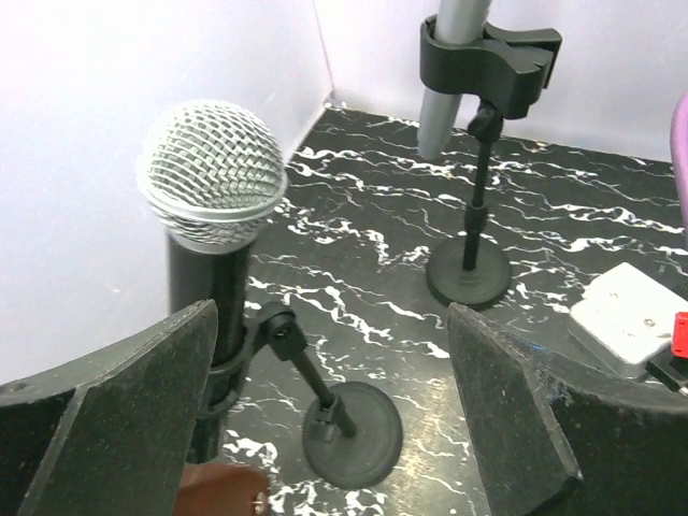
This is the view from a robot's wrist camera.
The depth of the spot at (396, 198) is 65.2 centimeters.
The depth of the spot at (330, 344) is 54.4 centimeters.
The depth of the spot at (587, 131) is 63.6 centimeters.
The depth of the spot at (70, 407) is 6.8 centimeters.
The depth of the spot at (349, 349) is 53.6 centimeters.
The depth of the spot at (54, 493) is 6.8 centimeters.
